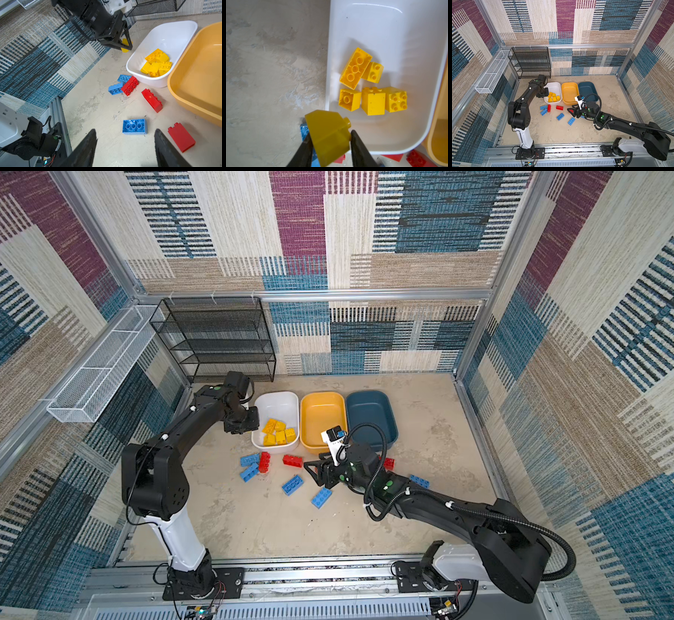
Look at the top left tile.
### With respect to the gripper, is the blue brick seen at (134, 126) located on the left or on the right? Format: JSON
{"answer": "right"}

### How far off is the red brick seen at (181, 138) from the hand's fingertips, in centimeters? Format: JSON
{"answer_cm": 15.6}

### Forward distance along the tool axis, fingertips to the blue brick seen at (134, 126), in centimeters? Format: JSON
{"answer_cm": 12.2}

